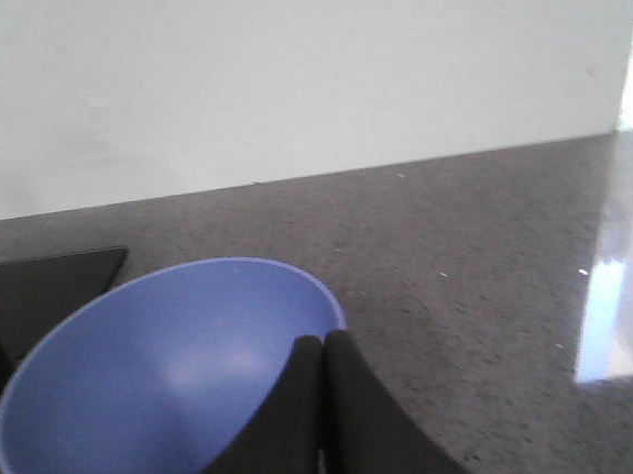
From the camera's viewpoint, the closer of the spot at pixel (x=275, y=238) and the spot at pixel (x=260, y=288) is the spot at pixel (x=260, y=288).
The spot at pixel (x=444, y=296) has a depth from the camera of 14.2 inches.
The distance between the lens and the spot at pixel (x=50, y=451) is 9.2 inches.
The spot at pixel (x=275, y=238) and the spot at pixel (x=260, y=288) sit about 6.3 inches from each other.
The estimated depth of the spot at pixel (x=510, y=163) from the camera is 20.1 inches.
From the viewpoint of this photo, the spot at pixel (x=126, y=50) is 19.9 inches away.
